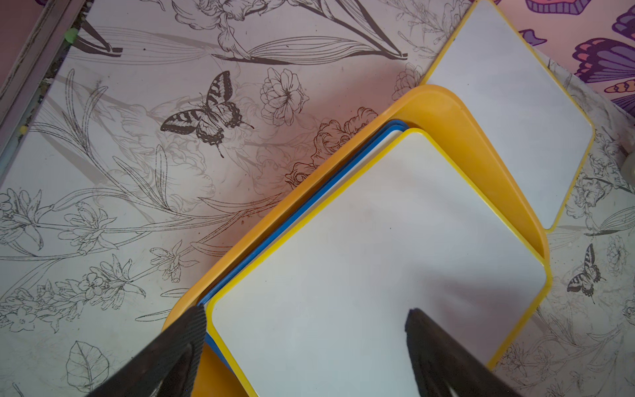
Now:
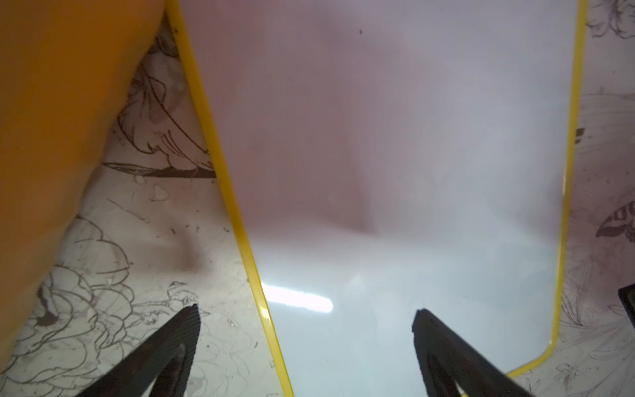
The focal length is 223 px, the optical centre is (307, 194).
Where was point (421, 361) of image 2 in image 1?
on the gripper
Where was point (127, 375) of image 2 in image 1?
on the gripper
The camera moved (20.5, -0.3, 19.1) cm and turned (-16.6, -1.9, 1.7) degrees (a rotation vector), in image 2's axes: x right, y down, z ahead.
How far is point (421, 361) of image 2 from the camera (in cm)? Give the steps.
In image 1: it moves with the camera, so can't triangulate
Depth by eye ≈ 8.9 cm
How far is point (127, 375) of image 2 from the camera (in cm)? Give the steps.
In image 1: it moves with the camera, so can't triangulate
Depth by eye ≈ 6.1 cm
